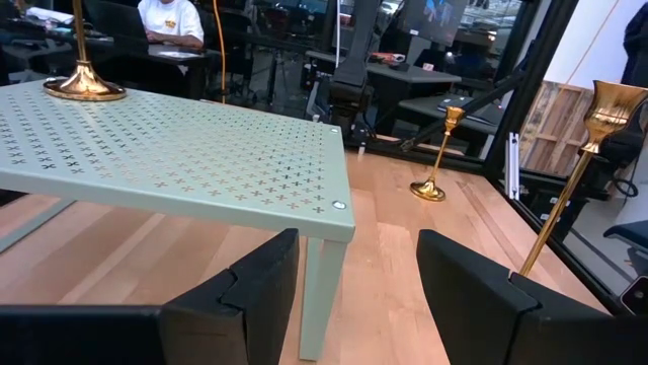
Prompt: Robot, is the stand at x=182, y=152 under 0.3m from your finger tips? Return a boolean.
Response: True

